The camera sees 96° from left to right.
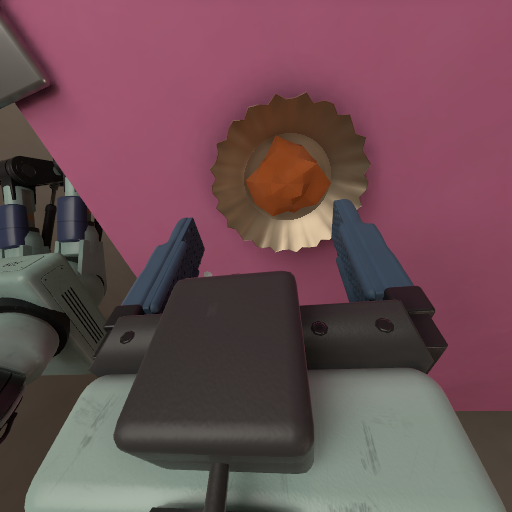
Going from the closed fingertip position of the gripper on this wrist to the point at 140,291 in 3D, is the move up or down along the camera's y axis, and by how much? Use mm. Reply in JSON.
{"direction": "down", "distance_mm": 36}

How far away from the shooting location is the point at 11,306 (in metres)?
0.423

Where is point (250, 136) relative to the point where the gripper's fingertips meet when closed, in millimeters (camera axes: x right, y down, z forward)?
(-11, -118, 109)

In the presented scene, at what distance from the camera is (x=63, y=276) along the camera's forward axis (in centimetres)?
48.6

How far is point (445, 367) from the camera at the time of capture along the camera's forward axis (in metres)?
0.632

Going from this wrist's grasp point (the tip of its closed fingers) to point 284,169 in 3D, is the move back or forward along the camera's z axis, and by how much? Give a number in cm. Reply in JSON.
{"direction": "forward", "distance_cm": 13.2}

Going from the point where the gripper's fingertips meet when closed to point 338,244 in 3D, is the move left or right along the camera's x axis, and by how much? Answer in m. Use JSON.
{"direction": "right", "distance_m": 0.044}

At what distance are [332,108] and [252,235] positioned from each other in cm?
17.5

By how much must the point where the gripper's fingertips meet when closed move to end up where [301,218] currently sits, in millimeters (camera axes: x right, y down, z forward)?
(61, -34, 175)

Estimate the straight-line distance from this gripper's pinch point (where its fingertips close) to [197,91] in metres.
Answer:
0.195

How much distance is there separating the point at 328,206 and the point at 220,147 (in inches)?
6.23

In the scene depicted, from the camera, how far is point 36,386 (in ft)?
4.410

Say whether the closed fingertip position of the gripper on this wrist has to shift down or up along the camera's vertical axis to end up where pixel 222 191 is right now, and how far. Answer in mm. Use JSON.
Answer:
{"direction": "up", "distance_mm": 63}

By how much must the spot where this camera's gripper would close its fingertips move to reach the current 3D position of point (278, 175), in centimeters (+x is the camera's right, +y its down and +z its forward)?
(2.3, -8.1, 13.3)

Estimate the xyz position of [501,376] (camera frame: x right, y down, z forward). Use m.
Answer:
(0.696, 0.341, 0.653)

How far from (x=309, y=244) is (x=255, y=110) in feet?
0.588

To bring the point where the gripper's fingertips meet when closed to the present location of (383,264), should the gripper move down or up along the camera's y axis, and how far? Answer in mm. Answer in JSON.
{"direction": "down", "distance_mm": 23}

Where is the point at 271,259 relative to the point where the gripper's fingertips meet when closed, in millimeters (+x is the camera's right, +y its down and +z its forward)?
(22, 26, 244)

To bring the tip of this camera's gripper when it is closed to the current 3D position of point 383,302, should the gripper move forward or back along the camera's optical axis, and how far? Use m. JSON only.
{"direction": "back", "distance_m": 0.087}

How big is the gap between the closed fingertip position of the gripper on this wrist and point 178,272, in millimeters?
63
